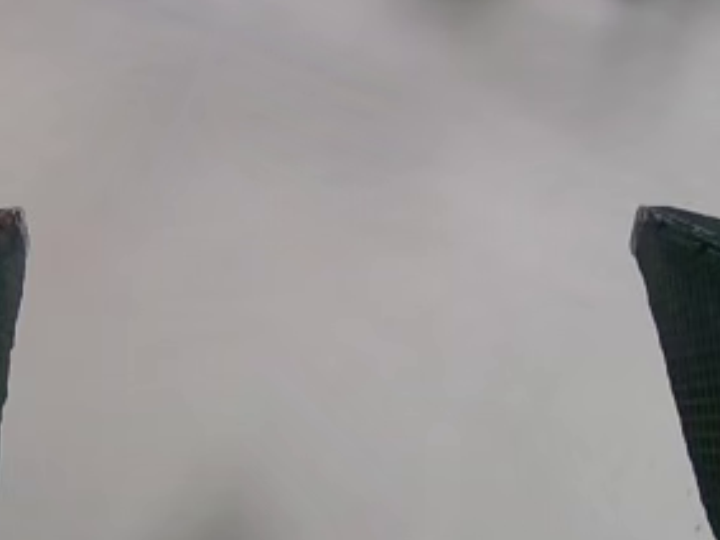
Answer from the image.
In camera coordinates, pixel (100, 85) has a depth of 20.6 centimetres.
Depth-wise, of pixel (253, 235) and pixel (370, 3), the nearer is pixel (253, 235).
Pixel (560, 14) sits 25.1 centimetres from the camera.
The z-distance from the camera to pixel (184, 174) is 19.1 centimetres.
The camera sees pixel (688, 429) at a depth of 10.1 centimetres.
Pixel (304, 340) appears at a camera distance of 16.8 centimetres.
